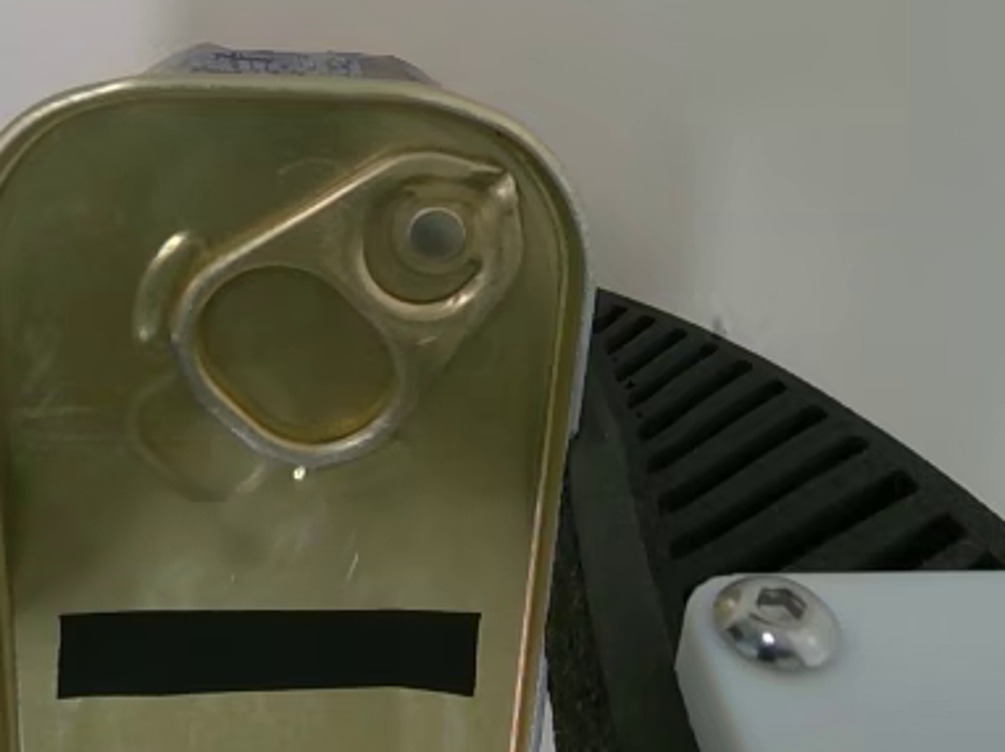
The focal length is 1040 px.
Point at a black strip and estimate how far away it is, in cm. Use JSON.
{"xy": [143, 650], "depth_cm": 9.3}
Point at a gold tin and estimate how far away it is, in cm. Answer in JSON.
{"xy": [272, 316], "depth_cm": 8.7}
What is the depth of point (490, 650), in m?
0.10
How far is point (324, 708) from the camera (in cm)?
9.5
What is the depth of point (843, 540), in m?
0.07
